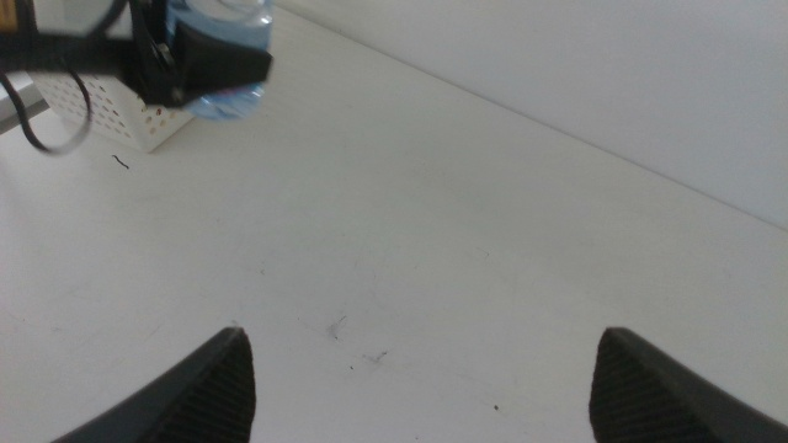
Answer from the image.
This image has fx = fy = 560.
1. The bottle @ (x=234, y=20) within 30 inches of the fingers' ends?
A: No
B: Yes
B
